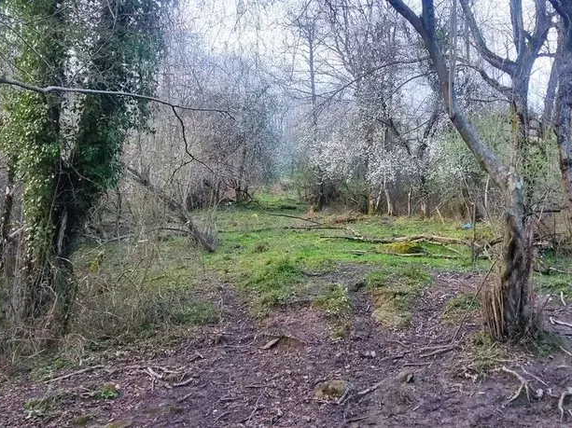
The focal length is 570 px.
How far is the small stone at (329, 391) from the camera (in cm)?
457.8
